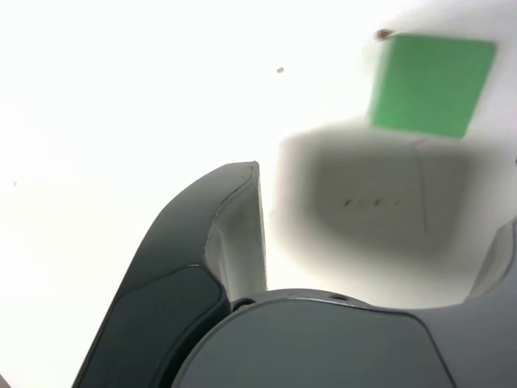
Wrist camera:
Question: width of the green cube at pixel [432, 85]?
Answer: 4.3 cm wide.

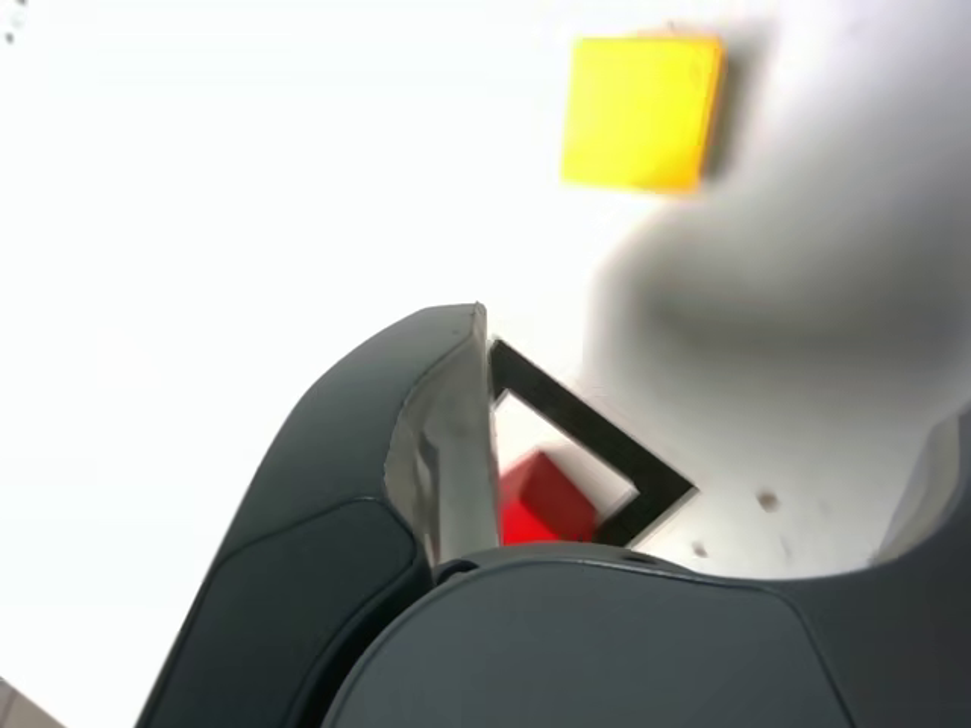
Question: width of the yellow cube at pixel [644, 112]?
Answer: 4.1 cm wide.

